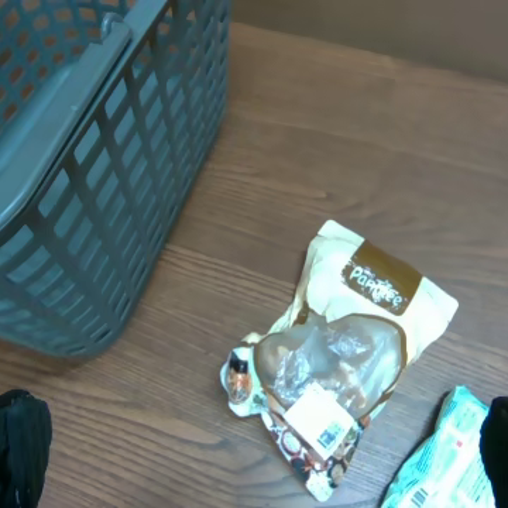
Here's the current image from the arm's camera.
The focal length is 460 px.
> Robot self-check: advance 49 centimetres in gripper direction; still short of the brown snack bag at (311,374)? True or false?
False.
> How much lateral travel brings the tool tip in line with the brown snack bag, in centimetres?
4.2 centimetres to the right.
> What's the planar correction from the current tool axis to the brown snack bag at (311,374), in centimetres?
4.2 centimetres to the right and 18.9 centimetres down.
